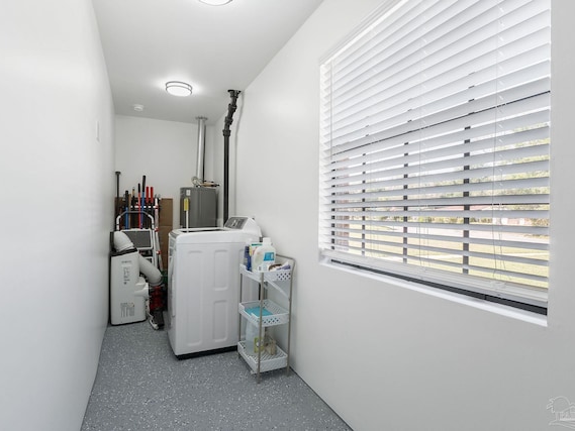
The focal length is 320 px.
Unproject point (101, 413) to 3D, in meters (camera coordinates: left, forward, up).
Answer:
(1.12, 1.91, -1.19)

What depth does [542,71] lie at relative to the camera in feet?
3.38

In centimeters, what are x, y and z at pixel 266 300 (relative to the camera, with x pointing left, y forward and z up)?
(19, 290, -77)

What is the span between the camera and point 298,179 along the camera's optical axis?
7.84ft

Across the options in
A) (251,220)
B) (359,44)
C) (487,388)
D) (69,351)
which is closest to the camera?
(487,388)

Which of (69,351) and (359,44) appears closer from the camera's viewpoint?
(69,351)

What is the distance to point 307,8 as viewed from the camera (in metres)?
2.16

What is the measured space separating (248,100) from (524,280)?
3.02 m

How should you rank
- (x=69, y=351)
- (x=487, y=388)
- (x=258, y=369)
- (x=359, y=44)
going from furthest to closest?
(x=258, y=369), (x=359, y=44), (x=69, y=351), (x=487, y=388)

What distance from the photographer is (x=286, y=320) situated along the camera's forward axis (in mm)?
2414

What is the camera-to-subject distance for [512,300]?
3.72 ft

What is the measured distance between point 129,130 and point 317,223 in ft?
12.2

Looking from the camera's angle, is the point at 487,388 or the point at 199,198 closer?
the point at 487,388

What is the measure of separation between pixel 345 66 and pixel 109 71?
8.10 ft

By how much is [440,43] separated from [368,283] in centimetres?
114

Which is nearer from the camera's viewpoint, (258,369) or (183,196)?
(258,369)

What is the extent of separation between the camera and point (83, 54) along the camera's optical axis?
1.74 m

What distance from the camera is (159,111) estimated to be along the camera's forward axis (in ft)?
14.3

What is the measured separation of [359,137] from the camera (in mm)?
1813

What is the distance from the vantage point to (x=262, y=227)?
9.99ft

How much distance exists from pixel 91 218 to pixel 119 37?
147cm

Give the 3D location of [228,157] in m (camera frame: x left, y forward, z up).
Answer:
(0.72, 3.94, 0.71)

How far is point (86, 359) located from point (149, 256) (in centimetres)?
236
